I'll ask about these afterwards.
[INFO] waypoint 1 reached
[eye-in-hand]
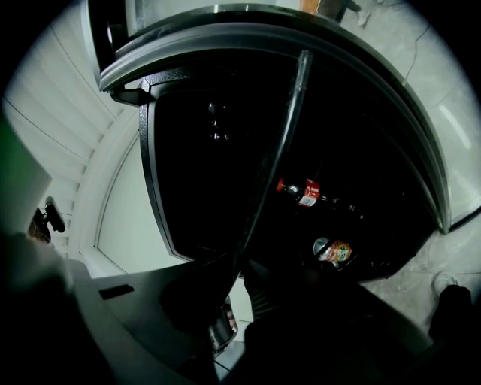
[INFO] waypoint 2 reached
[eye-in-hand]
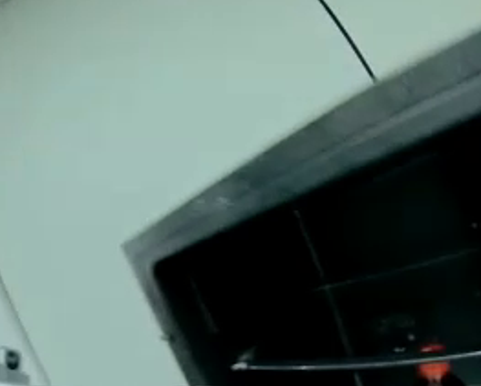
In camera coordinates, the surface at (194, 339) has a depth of 242 mm.
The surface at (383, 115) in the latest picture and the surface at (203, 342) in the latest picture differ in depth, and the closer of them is the surface at (383, 115) in the latest picture.
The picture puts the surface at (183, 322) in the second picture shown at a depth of 242 mm.
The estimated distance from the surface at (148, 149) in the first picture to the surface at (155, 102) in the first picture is 59 mm.
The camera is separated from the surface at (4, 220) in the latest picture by 801 mm.
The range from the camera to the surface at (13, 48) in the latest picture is 900 mm.
